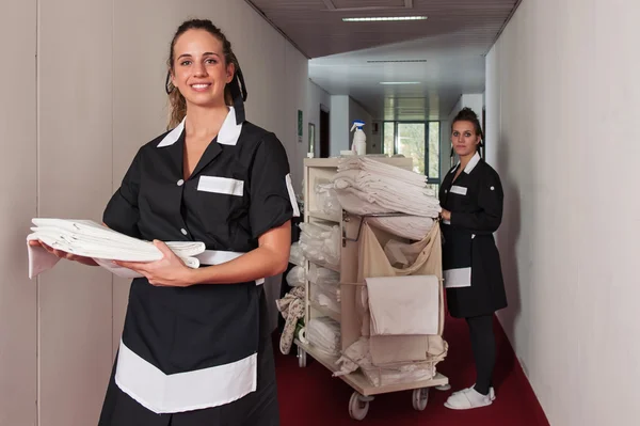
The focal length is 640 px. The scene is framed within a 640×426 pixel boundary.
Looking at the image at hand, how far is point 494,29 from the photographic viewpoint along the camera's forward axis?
484cm

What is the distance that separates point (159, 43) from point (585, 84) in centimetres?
167

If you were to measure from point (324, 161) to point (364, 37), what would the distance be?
88.1 inches

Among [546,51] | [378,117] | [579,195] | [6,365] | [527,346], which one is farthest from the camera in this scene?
[378,117]

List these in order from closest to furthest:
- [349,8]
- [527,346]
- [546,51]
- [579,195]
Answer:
[579,195] < [546,51] < [527,346] < [349,8]

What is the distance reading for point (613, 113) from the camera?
6.03ft

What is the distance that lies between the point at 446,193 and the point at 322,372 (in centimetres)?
130

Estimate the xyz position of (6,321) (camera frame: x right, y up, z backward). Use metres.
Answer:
(-0.84, -0.29, -1.70)

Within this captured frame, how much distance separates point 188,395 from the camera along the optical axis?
139cm

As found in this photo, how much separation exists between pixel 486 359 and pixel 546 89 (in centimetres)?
135

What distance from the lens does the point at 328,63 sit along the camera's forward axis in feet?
22.3

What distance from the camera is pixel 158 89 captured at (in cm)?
265

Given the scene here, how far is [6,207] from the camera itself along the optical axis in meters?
1.68

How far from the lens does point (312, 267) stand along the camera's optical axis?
12.0 feet

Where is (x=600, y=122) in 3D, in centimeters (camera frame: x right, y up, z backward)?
(87, 28, -198)

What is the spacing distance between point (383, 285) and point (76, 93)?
152 cm

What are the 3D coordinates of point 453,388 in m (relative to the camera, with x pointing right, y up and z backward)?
(0.75, -0.99, -3.58)

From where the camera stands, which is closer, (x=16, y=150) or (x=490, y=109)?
(x=16, y=150)

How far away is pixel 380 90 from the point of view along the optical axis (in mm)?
9523

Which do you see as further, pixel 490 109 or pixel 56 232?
pixel 490 109

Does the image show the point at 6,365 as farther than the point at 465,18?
No

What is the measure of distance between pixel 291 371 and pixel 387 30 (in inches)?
110

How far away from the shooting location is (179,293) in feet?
4.67
